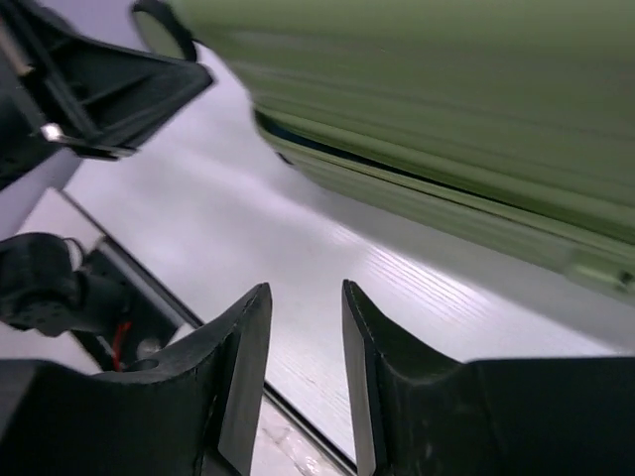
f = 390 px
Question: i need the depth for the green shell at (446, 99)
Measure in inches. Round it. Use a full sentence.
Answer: The green shell at (446, 99) has a depth from the camera of 7 inches.

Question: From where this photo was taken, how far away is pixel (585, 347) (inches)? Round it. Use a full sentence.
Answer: From where the picture was taken, pixel (585, 347) is about 11 inches away.

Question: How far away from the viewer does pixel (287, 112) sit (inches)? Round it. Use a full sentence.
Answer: Pixel (287, 112) appears at a camera distance of 11 inches.

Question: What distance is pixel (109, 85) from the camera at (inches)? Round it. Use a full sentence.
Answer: From where the picture was taken, pixel (109, 85) is about 10 inches away.

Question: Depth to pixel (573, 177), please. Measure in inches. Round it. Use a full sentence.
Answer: Pixel (573, 177) has a depth from the camera of 7 inches.

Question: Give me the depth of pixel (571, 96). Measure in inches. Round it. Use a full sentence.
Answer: Measured from the camera, pixel (571, 96) is 5 inches away.

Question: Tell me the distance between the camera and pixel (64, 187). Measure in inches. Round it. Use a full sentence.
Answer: From where the picture was taken, pixel (64, 187) is about 25 inches away.

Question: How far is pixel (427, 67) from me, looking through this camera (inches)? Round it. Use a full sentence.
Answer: The camera depth at pixel (427, 67) is 6 inches.

